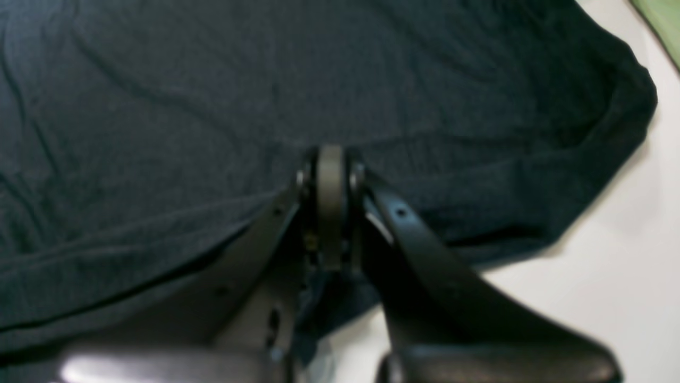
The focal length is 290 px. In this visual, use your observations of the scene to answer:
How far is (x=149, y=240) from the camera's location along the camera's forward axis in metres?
0.15

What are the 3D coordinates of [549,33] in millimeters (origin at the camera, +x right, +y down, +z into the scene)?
(160, -122, 221)

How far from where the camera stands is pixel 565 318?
0.14m

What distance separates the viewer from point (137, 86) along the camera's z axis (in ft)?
0.63

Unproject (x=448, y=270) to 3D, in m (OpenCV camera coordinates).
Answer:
(0.023, 0.017, 0.062)

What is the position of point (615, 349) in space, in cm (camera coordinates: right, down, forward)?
(13.6, 7.7, 14.1)

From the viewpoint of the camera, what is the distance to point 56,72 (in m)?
0.20

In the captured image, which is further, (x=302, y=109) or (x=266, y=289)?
(x=302, y=109)

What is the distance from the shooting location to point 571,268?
15.5 cm

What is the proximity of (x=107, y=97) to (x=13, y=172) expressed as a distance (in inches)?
2.65

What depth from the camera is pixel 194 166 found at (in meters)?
0.17

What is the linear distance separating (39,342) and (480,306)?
0.19 m

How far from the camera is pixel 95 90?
0.626 ft

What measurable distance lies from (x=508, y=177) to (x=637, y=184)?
3.86 inches

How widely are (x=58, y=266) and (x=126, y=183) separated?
0.05m

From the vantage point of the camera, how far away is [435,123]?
0.19 m

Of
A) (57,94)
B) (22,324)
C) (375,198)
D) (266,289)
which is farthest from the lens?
(57,94)

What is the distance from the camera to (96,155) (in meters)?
0.17

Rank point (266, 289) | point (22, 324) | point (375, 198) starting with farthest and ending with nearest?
point (22, 324) → point (375, 198) → point (266, 289)

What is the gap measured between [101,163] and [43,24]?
143 millimetres

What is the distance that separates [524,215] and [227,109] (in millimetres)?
181

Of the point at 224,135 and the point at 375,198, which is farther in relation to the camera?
the point at 224,135
